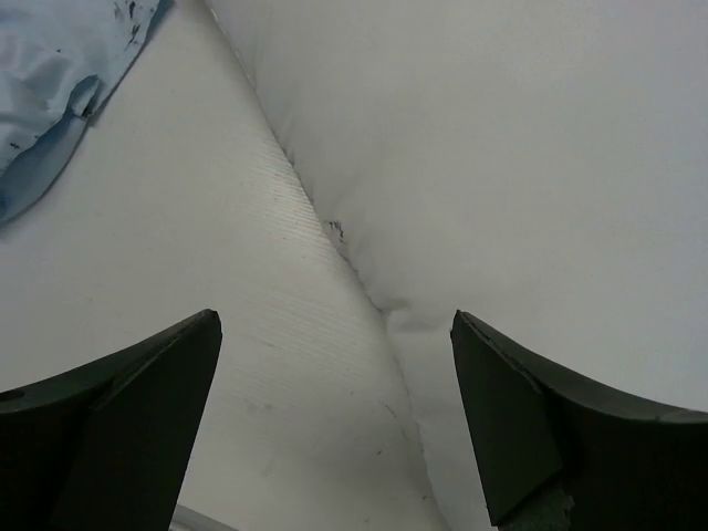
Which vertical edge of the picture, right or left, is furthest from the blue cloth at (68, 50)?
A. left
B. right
B
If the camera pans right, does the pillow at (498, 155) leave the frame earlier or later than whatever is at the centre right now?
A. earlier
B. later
B
